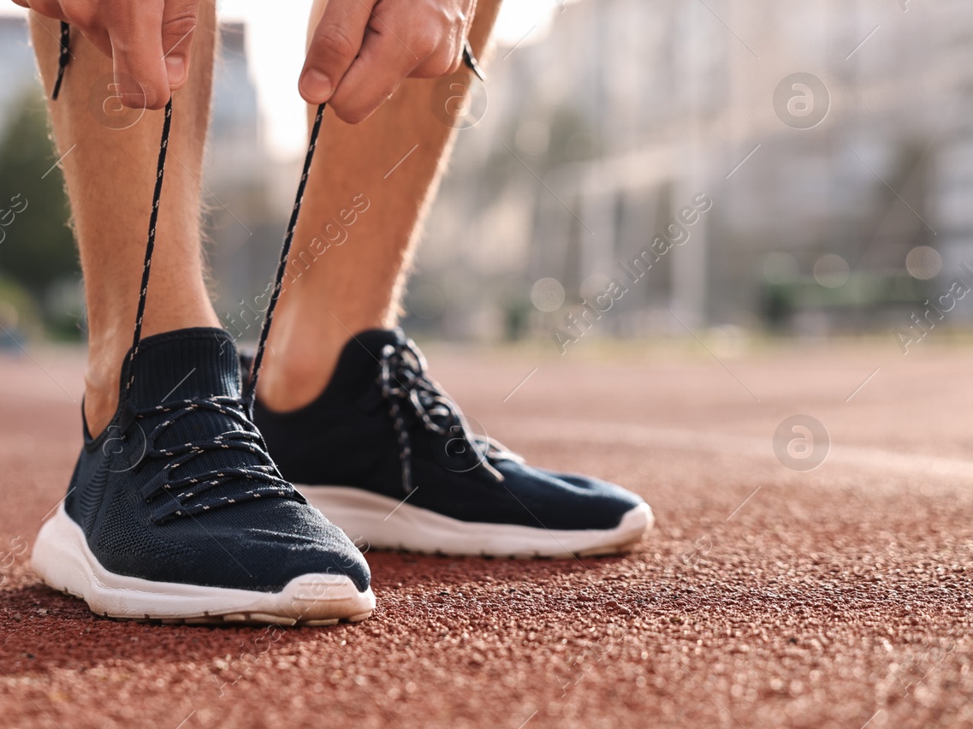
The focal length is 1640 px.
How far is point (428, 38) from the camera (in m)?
0.768
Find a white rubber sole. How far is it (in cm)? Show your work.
Location: (465, 535)
Opposite edges: (304, 496), (637, 541)
Size in the image = sqrt((637 - 304)^2 + (541 - 496)^2) = 336 px
True size: about 18.9 cm
Depth = focal length * true size / size in the image = 1640 * 18.9 / 336 = 92.2 cm
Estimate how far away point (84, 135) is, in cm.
85.4
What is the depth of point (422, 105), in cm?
97.0
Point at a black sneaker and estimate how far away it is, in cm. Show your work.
Location: (436, 469)
Opposite edges: (258, 404), (627, 546)
Size in the image = sqrt((627 - 258)^2 + (546 - 404)^2) = 395 px
True size: about 22.6 cm
Depth = focal length * true size / size in the image = 1640 * 22.6 / 395 = 93.8 cm
